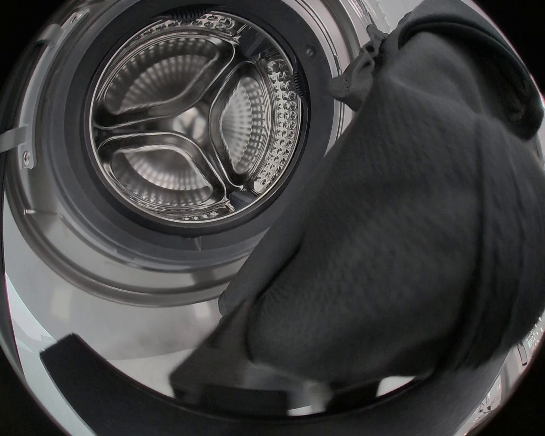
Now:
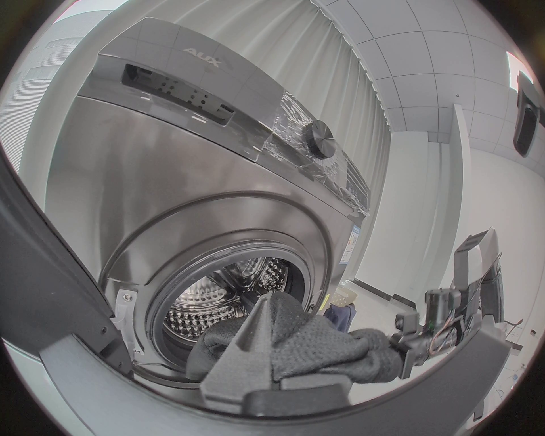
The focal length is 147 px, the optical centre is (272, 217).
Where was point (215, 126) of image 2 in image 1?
out of view
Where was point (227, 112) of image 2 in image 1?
out of view
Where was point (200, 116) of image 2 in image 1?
out of view
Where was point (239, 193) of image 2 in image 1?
out of view
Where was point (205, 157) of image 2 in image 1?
out of view
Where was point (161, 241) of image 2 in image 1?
out of view
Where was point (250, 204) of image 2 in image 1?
out of view
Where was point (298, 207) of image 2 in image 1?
out of view
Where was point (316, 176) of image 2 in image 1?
out of view
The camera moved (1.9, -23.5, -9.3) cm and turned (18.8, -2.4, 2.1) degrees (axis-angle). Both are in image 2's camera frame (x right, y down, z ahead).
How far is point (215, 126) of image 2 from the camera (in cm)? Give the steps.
Match in image 1: out of view, so can't triangulate
Depth by eye ≈ 12.4 cm
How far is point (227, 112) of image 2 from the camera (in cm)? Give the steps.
Match in image 1: out of view, so can't triangulate
Depth by eye ≈ 12.3 cm
